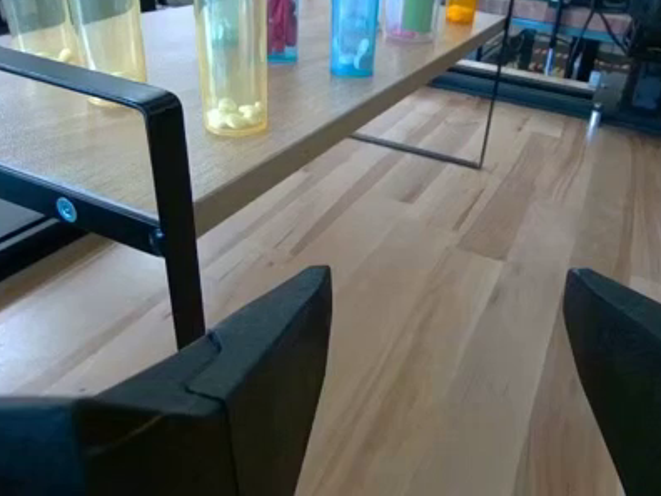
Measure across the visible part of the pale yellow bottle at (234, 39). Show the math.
Actual size ≈ 2.2 cm
Edges: (197, 39), (266, 39)
Size in the image = 266 - 197 = 69 px
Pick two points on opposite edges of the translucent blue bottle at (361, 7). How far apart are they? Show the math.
Actual size ≈ 2.2 cm
Edges: (333, 7), (378, 7)
Size in the image = 378 - 333 = 45 px
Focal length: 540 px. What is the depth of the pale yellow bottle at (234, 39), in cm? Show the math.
Depth = focal length × actual size / size in the image = 540 × 2.2 / 69 = 17.2 cm
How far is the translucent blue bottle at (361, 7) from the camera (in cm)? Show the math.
Depth = focal length × actual size / size in the image = 540 × 2.2 / 45 = 26.4 cm
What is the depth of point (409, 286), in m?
0.365
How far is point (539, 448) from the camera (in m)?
0.264
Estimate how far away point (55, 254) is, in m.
0.358
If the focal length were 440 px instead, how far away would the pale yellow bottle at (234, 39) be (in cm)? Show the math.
Depth = focal length × actual size / size in the image = 440 × 2.2 / 69 = 14.0 cm
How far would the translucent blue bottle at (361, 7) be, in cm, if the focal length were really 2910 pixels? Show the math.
Depth = focal length × actual size / size in the image = 2910 × 2.2 / 45 = 142.3 cm
